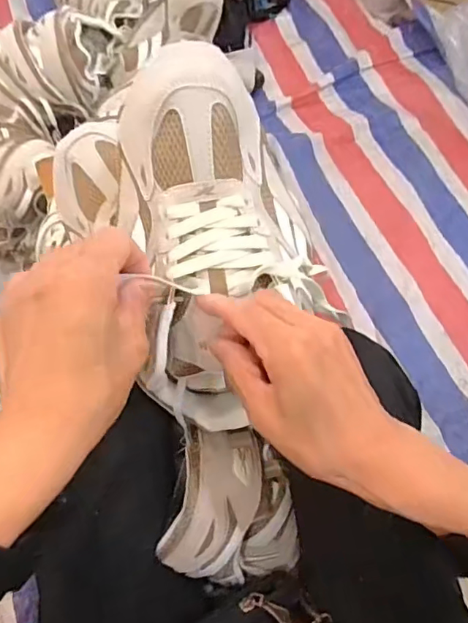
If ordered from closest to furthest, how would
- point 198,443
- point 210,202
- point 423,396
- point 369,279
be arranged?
point 210,202 → point 198,443 → point 423,396 → point 369,279

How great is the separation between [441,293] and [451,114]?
0.45 meters

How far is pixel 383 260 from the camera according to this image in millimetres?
1036

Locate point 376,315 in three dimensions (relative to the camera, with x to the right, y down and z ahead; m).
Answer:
(0.268, 0.009, 0.980)

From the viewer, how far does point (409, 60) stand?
4.106ft

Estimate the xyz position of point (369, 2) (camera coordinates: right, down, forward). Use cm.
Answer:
(33.3, -74.0, 130.6)

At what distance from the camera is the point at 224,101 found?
12.77 inches

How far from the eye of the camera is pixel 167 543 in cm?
36.1

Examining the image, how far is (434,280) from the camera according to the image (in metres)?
1.02

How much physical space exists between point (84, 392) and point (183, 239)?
13.0cm

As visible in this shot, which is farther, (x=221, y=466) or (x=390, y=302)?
(x=390, y=302)

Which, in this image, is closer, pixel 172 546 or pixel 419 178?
pixel 172 546

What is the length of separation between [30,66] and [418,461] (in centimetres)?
79.6

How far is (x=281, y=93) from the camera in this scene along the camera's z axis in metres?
1.22

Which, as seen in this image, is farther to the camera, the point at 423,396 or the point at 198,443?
the point at 423,396

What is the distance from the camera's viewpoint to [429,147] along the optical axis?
1.17 metres

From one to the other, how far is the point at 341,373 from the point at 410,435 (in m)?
0.05

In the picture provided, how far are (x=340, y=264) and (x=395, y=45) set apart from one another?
2.031 ft

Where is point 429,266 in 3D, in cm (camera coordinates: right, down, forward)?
(38.9, -8.5, 103.6)

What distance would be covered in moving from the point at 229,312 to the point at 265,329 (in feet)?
0.10

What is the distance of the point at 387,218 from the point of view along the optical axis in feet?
3.56

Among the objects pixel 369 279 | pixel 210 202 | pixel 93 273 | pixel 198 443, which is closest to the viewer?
pixel 93 273

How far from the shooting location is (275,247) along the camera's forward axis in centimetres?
34.5
